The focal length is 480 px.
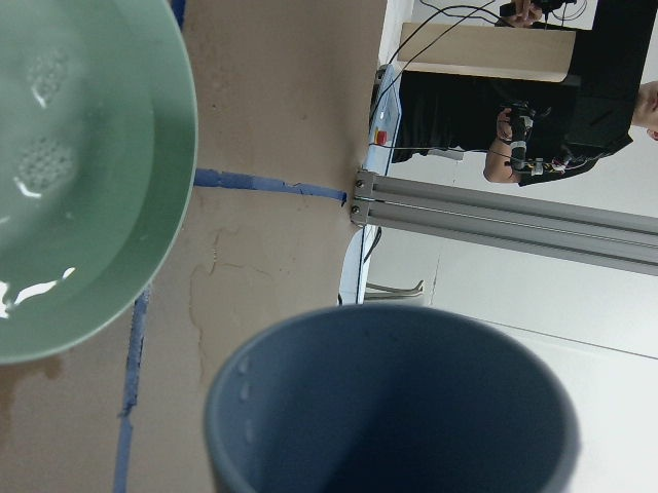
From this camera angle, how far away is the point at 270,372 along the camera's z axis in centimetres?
13.4

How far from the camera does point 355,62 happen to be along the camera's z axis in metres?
0.52

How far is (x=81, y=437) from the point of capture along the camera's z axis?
0.22 metres

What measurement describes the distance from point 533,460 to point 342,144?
1.442ft

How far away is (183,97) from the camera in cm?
17.7

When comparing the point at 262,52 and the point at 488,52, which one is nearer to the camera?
the point at 262,52

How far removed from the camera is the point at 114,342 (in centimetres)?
23.1

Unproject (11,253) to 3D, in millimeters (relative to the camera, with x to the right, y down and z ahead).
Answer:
(-106, 3, 158)

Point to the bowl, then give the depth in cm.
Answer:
(153, 206), 18.6 cm

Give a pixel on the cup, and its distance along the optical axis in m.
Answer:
[392,412], 0.154 m

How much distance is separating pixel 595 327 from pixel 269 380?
8.385ft

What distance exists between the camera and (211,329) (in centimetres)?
32.1

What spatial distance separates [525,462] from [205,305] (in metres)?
0.23

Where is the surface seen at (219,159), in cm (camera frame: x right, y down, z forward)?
(-6.8, -5.2, 29.2)

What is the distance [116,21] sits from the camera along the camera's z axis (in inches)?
6.12

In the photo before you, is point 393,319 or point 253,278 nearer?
point 393,319

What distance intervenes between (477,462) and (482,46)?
1175 mm

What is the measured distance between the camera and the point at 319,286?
21.35 inches

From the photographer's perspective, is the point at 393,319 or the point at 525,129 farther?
the point at 525,129
